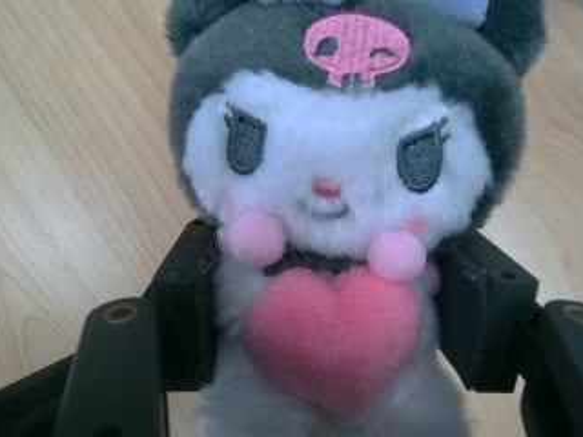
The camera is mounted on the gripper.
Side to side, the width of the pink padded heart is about 2.8 centimeters.
